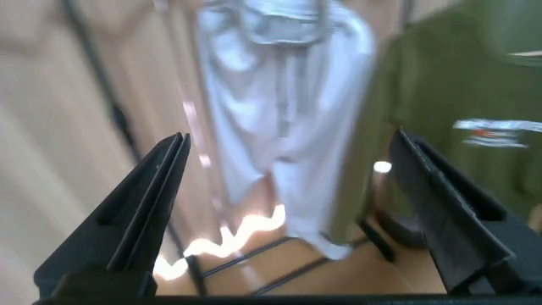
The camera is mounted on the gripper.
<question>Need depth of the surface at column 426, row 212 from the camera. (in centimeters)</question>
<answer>11.8 centimeters</answer>
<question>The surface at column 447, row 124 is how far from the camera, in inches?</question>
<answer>18.1 inches</answer>
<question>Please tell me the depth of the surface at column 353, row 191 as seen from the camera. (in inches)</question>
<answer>22.6 inches</answer>
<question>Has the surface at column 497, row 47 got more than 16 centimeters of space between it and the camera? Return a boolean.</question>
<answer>true</answer>
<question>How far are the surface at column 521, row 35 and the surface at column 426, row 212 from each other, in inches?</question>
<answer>16.8 inches</answer>
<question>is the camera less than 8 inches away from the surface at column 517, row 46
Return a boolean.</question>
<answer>false</answer>
